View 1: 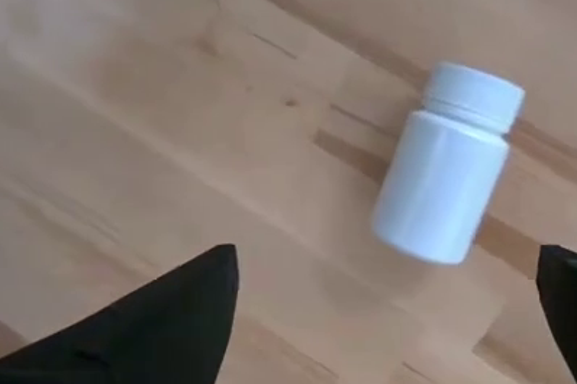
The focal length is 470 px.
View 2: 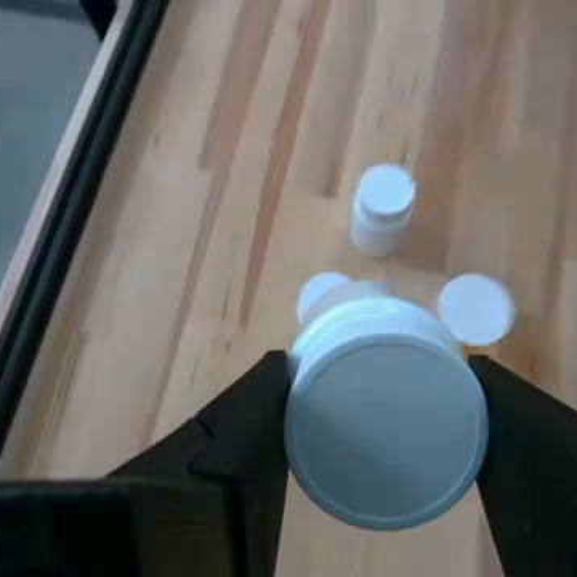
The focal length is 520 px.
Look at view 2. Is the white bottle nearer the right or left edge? Right
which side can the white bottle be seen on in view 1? Right
